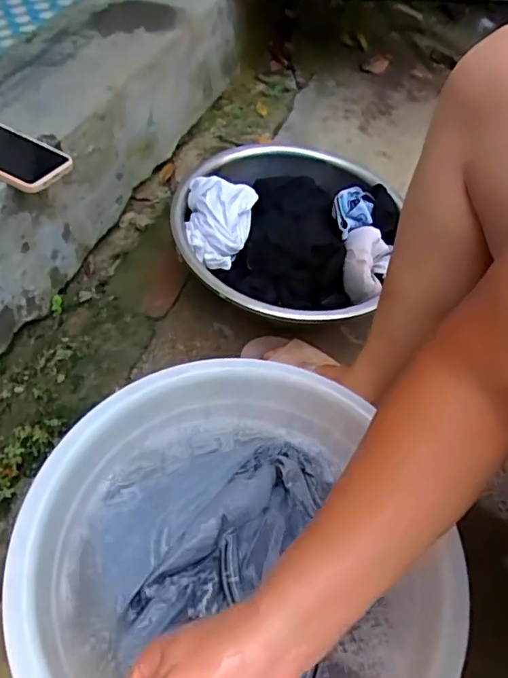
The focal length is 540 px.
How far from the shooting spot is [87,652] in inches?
18.18

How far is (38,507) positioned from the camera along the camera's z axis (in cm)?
47.9

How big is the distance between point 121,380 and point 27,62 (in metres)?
0.52

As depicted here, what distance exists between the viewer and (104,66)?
34.02 inches

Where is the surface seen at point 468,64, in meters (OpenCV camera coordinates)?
(0.170, -0.217, 0.429)

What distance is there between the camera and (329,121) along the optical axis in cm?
123.0

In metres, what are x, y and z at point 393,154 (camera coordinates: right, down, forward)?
(0.286, -0.377, 1.112)

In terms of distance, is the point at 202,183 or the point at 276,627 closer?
the point at 276,627

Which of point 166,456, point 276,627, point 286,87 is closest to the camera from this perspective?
point 276,627

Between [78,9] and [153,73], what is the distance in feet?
0.60

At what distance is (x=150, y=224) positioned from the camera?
0.96 m

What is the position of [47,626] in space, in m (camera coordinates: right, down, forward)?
(-0.171, 0.238, 0.450)

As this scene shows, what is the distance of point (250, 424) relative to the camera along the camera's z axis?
64.0 centimetres

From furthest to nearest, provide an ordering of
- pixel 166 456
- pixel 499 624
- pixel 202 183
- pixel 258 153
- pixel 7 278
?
pixel 258 153, pixel 202 183, pixel 7 278, pixel 499 624, pixel 166 456

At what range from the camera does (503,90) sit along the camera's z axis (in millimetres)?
418

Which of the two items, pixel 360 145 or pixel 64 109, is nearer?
pixel 64 109

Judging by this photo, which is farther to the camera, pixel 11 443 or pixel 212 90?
pixel 212 90

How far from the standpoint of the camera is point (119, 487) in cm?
57.2

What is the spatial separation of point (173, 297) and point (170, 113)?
42.9 cm

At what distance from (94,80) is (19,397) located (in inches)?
18.97

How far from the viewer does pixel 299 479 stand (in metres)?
0.60

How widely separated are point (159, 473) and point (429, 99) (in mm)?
1110

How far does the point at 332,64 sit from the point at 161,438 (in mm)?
1132
